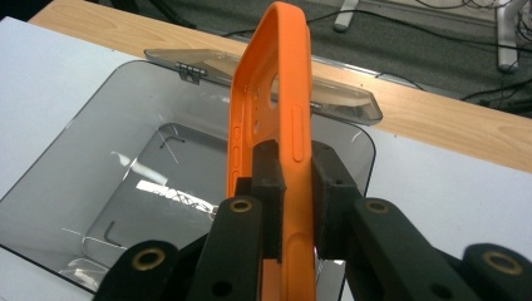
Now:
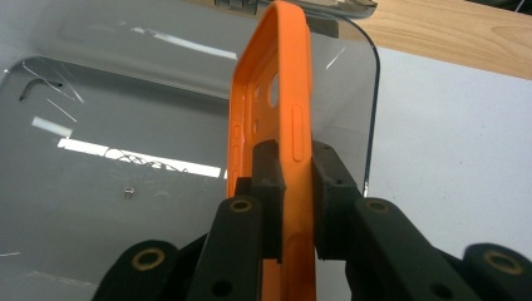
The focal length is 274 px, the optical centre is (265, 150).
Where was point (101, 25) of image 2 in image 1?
[211, 106]
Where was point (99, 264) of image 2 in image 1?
hidden
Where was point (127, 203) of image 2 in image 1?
[213, 220]
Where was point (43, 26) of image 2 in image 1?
[179, 105]
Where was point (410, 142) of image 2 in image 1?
[417, 207]
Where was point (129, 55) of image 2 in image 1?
[226, 127]
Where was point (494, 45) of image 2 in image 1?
[501, 141]
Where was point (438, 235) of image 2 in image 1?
hidden
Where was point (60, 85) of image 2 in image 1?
[183, 141]
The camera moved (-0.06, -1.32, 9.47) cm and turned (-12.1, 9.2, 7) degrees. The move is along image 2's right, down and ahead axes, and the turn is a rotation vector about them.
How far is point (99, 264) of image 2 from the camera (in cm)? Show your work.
In image 1: hidden, so can't triangulate
Estimated depth ≈ 16.5 cm
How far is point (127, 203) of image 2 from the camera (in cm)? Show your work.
In image 1: (213, 220)
Lens distortion: small
Without the rotation = (213, 220) rotated by (12.1, -9.2, -7) degrees = (174, 171)
Parallax in x = 174 - 127 = 47 px
Pixels from centre = 174 - 265 = -91 px
Depth = (focal length * move right - pixels from centre * move ahead) / parallax = (274 * (-0.06) - (-91) * 9.47) / 47 = (-16.44 - (-861.77)) / 47 = 845.33 / 47 = 18.0 cm
